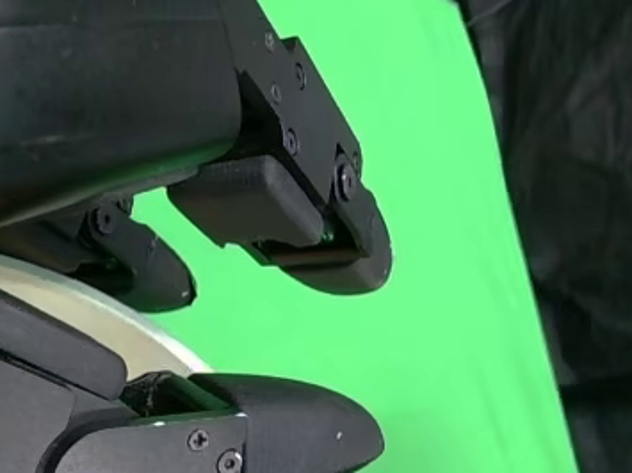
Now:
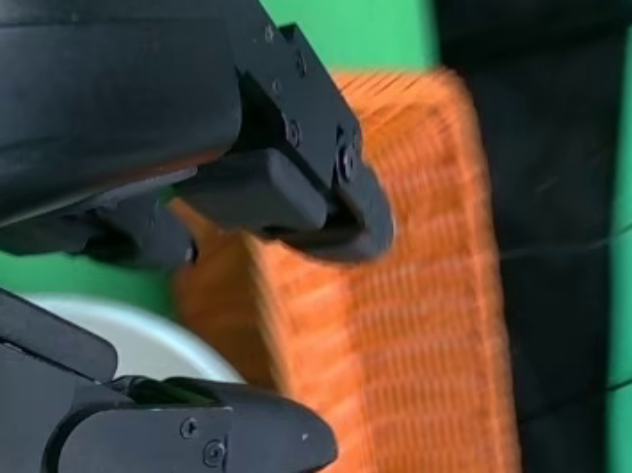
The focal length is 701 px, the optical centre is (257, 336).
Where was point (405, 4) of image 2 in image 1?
[545, 411]
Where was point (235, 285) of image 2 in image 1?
out of view
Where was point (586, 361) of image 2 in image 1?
out of view
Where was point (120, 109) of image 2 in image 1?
on the gripper
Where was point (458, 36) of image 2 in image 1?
[601, 373]
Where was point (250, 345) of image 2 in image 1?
out of view
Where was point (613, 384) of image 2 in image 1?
out of view
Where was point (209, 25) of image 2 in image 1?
on the gripper
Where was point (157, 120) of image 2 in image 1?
on the gripper
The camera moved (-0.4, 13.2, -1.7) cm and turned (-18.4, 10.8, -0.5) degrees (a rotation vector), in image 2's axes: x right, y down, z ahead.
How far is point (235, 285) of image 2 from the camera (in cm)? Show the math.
Same point in image 1: out of view, so can't triangulate
Depth by eye ≈ 26.3 cm
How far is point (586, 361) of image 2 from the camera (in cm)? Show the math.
Same point in image 1: out of view, so can't triangulate
Depth by eye ≈ 77.6 cm
